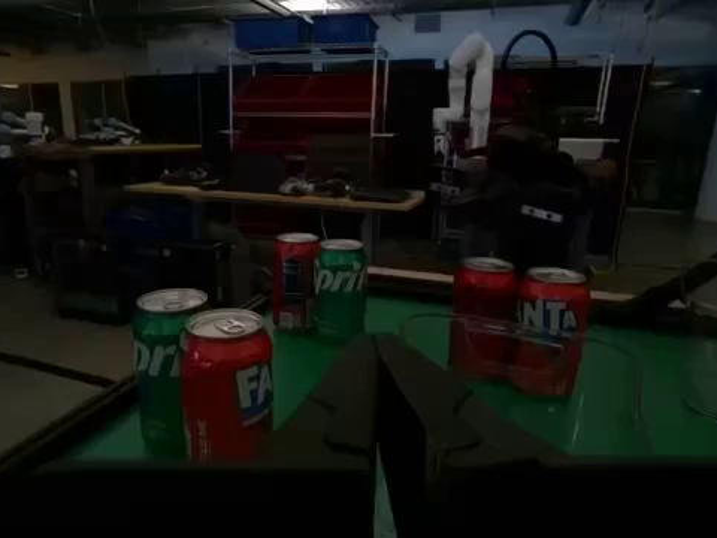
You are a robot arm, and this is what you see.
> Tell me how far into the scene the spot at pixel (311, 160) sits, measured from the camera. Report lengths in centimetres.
340.1 centimetres.
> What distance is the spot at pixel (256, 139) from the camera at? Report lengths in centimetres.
381.6 centimetres.
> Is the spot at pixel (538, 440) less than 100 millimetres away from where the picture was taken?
Yes.
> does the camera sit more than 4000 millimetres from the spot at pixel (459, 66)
No.
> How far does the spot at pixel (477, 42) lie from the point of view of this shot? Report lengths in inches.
108.7 inches.
